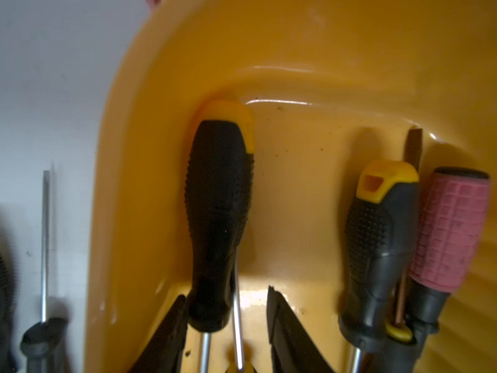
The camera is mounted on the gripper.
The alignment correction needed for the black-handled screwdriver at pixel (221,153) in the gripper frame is 0.2 centimeters left and 6.1 centimeters up.
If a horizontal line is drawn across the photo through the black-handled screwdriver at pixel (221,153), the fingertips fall below it.
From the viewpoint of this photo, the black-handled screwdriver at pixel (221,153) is 8.2 centimeters away.
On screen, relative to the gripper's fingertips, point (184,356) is lower.
